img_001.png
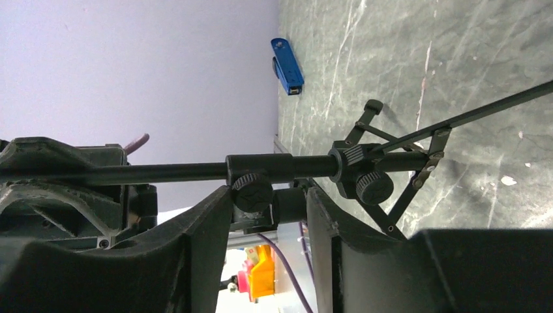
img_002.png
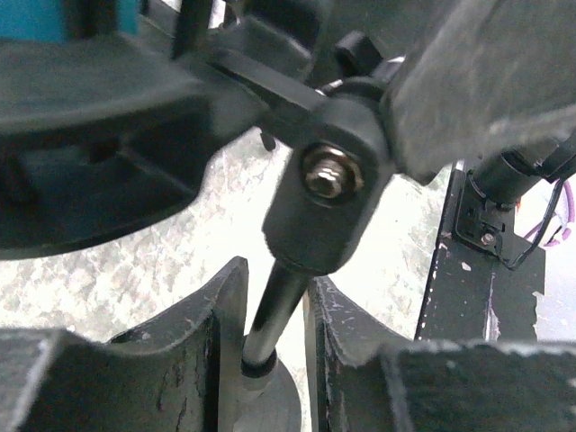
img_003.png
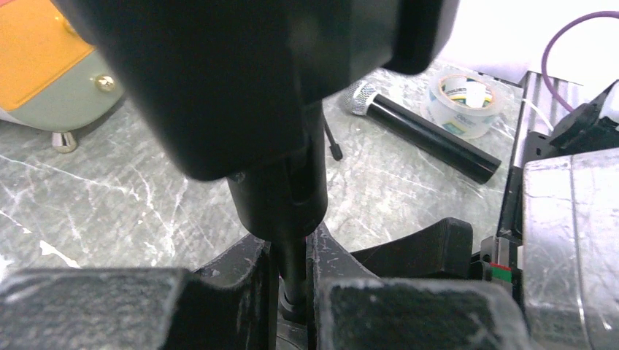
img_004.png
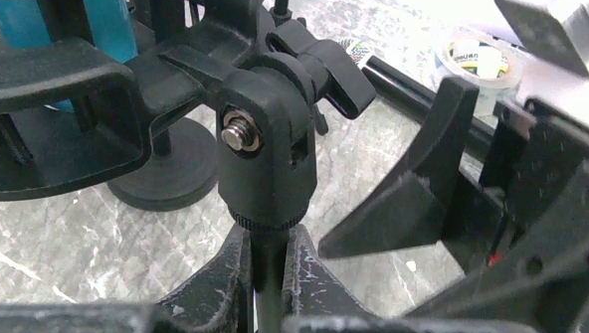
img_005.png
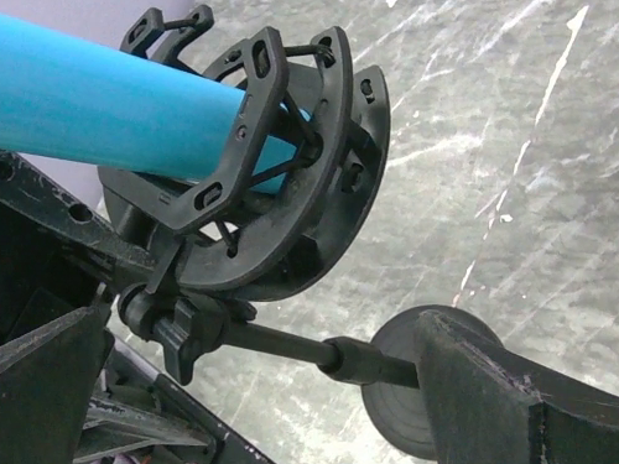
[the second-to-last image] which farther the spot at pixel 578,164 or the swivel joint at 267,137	spot at pixel 578,164
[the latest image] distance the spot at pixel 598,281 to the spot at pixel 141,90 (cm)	32.7
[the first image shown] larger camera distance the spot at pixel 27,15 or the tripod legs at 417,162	spot at pixel 27,15
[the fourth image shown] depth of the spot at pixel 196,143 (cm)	41.8
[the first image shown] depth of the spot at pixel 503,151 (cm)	17.2
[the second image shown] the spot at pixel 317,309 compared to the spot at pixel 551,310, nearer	spot at pixel 317,309
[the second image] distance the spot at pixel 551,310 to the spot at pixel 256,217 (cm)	32.2
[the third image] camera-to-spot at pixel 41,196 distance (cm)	36.5
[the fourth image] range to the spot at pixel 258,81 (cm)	10.0
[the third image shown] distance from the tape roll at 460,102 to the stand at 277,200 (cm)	48.8
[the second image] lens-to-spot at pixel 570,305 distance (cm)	40.9
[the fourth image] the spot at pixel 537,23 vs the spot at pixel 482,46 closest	spot at pixel 537,23
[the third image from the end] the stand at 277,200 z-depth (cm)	8.0
